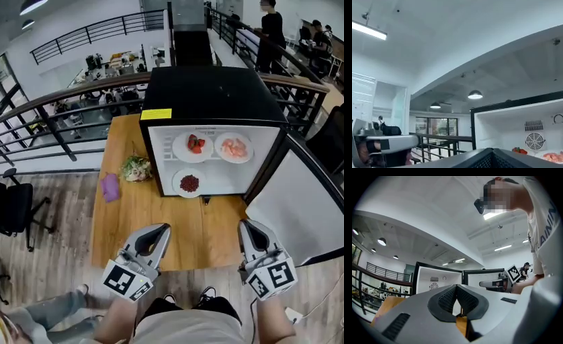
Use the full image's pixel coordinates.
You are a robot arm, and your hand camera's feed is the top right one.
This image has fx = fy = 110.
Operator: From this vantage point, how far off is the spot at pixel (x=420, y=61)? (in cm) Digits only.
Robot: 373.8
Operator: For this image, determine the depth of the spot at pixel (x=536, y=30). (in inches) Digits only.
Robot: 38.8
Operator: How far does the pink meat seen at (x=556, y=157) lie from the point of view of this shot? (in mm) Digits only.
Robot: 184
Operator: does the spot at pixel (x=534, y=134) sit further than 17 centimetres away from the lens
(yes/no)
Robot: yes
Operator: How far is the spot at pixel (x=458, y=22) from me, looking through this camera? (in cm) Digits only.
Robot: 259.0
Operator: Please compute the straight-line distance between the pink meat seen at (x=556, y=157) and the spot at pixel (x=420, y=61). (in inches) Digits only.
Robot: 157.6
